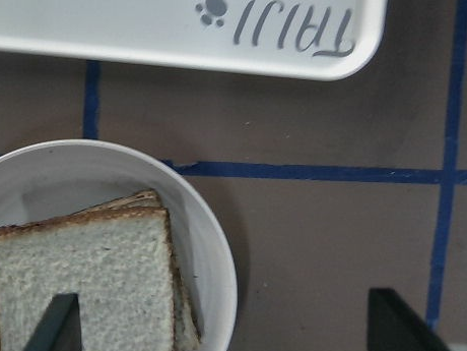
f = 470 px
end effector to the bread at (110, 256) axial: 12.2 cm
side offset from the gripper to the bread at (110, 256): Left 5.8 cm
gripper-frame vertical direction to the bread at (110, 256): Down
